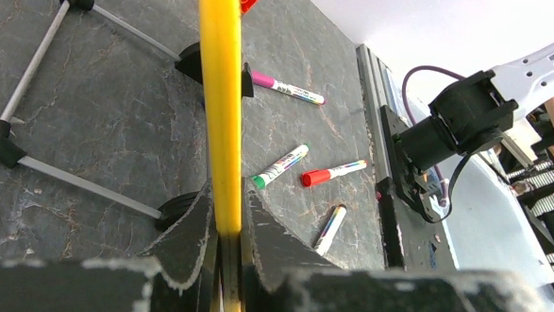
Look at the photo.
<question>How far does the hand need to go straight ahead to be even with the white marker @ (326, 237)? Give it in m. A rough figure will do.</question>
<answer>0.07 m</answer>
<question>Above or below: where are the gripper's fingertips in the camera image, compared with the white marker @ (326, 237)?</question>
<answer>above</answer>
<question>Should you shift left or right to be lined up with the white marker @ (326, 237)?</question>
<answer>right</answer>
